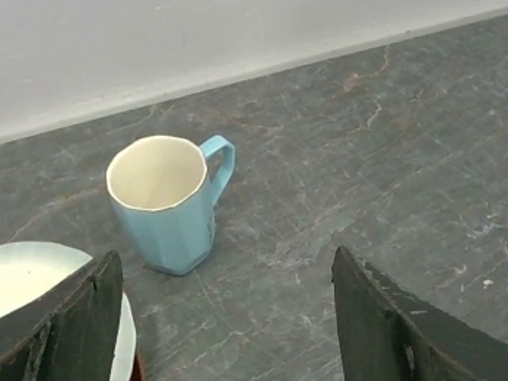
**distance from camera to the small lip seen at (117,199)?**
approximately 44.3 cm

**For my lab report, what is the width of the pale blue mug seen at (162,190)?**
approximately 8.6 cm

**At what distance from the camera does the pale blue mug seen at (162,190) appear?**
approximately 50.1 cm

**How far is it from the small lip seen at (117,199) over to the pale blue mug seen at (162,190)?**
approximately 6.5 cm

